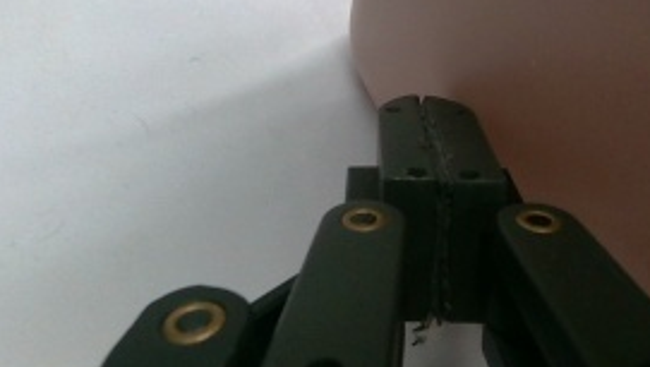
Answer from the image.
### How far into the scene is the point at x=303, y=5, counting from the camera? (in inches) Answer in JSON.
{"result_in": 6.5}

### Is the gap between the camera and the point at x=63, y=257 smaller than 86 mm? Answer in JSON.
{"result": false}

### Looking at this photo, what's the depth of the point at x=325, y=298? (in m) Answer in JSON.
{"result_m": 0.063}

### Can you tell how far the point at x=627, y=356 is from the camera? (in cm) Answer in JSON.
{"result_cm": 5.1}

